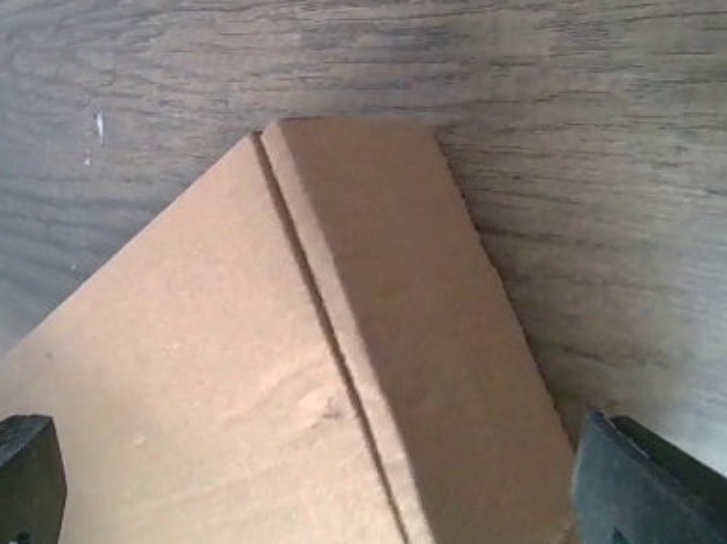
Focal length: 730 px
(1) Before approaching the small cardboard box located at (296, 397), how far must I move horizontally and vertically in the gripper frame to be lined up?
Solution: left: 0.4 centimetres, down: 2.1 centimetres
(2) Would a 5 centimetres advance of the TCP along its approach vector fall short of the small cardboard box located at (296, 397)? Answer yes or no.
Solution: no
